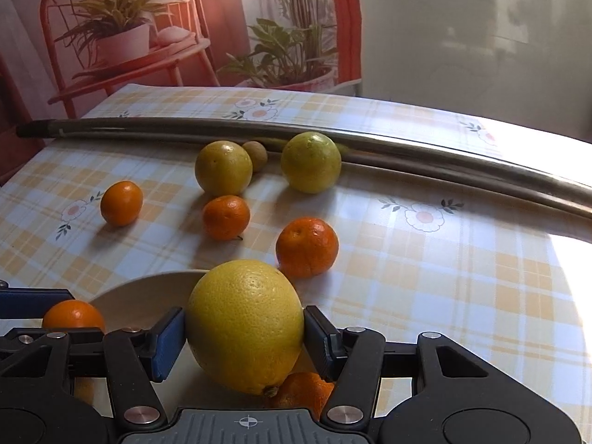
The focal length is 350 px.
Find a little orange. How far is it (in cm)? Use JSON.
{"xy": [302, 393], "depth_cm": 12.4}
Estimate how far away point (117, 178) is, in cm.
34.5
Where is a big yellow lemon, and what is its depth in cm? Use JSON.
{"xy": [245, 326], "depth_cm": 11.5}
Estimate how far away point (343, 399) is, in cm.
6.3
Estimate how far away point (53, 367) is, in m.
0.069
